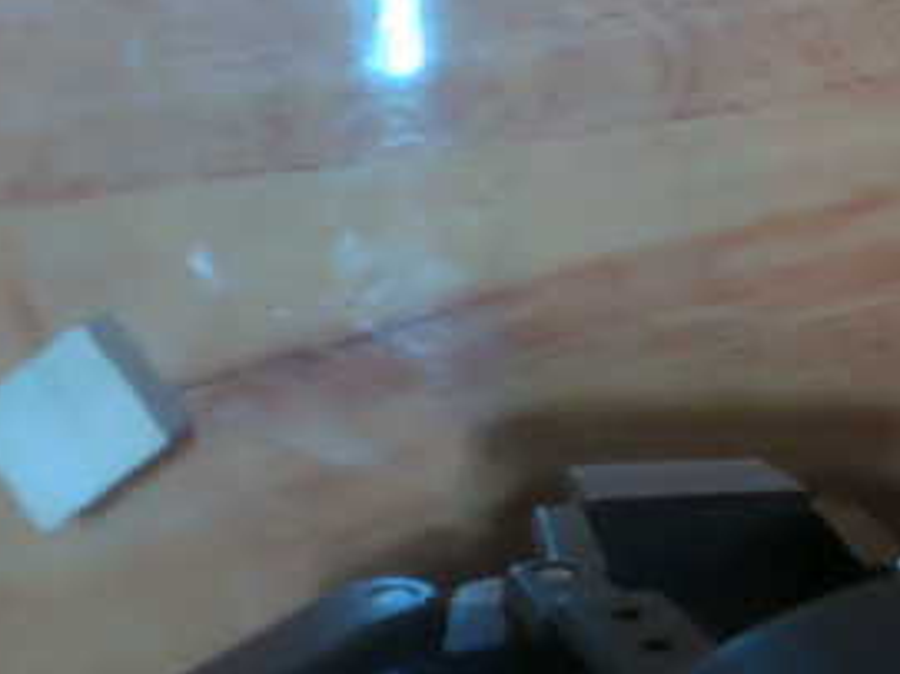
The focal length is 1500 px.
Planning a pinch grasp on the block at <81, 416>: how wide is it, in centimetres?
3.5
